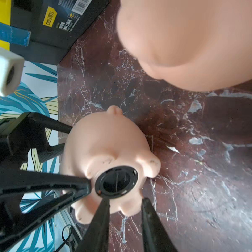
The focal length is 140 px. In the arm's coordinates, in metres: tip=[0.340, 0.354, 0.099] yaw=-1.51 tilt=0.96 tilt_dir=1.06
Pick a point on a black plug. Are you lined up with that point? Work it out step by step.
Black plug: at (115, 182)
Where the gripper would land if lowered straight down: (187, 175)
Error right in the picture ~ -0.038 m
Error up in the picture ~ -0.002 m
Picture right, in the arm's axes = (cos(yaw), sin(yaw)) = (cos(-1.51), sin(-1.51)) = (0.061, -0.998)
Picture up, in the arm's axes = (-sin(yaw), cos(yaw)) = (0.998, 0.061)
Move = error right * picture right + error up * picture up = -0.038 * (0.061, -0.998) + (-0.002) * (0.998, 0.061) = (-0.004, 0.038) m
Target = tip + move = (0.340, 0.354) + (-0.004, 0.038) = (0.336, 0.392) m
Length of the move = sqrt((-0.004)**2 + 0.038**2) = 0.038 m
Lined up (within 0.02 m)? 0.038 >= 0.02, so no
